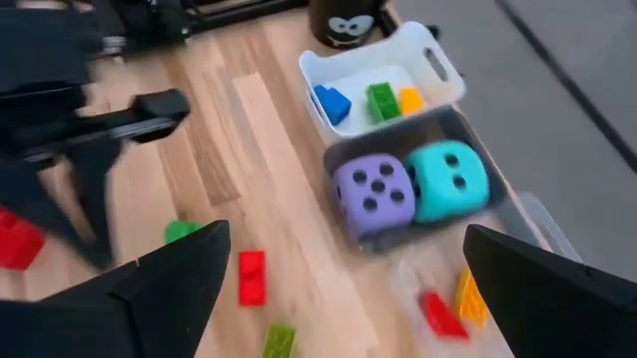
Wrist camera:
Q1. What's the z-distance of the green brick at (383, 108) from the camera? Report lengths in millimetres.
A1. 444 mm

Q2. Grasp planning: width of the purple die at (370, 179)? Report lengths in millimetres.
A2. 84 mm

Q3. What's the depth of the cyan die at (445, 167) in this frame? Report lengths in millimetres.
A3. 375 mm

